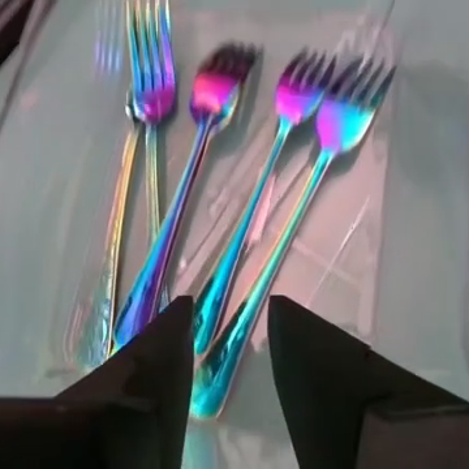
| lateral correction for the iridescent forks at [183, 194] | Left 1.4cm |
